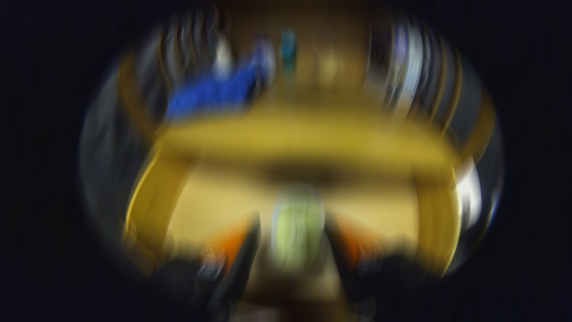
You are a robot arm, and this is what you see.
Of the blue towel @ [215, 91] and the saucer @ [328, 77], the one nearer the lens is the blue towel.
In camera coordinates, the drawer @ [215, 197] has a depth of 9.1 inches.
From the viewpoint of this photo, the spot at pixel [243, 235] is 4.4 inches away.
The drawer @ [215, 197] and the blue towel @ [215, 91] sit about 8.0 inches from each other.
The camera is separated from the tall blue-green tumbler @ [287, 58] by 10.8 inches.
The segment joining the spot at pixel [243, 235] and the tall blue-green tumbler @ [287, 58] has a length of 16.6 inches.
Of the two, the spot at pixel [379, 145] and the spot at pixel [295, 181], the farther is the spot at pixel [295, 181].
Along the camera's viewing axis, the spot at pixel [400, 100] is 8.3 inches out.
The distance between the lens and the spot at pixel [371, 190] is 8.8 inches.
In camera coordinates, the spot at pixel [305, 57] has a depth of 12.2 inches.
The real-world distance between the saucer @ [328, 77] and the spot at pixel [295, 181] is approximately 11.9 inches.
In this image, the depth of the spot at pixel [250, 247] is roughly 4.1 inches.
